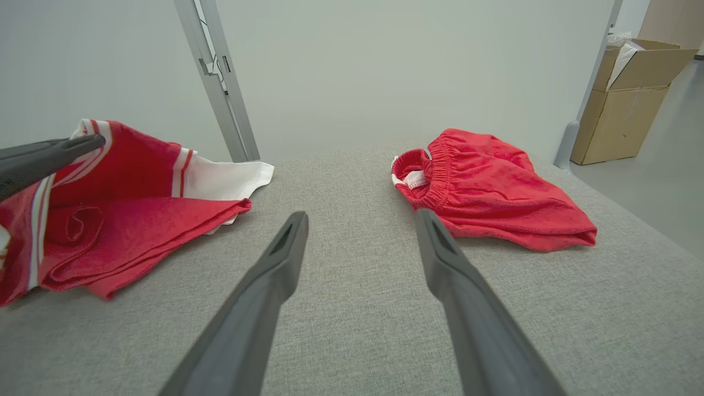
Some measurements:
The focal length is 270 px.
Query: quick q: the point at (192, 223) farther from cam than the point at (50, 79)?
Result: No
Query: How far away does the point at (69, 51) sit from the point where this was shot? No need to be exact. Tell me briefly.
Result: I'd say 553 mm.
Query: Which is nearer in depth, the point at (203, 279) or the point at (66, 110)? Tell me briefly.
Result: Going with the point at (203, 279).
